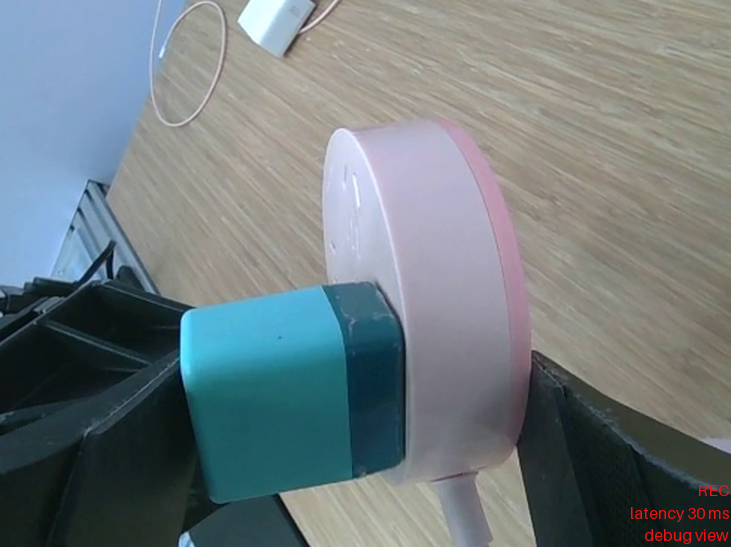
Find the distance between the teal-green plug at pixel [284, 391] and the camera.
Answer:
115 mm
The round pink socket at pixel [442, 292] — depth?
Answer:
116 mm
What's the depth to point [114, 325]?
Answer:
198 mm
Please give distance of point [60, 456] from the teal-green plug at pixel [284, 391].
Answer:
45 mm
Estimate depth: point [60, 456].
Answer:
76 mm
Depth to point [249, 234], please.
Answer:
520 mm
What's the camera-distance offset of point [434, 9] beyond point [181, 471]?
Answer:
288 mm
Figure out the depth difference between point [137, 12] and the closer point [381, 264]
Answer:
610 mm
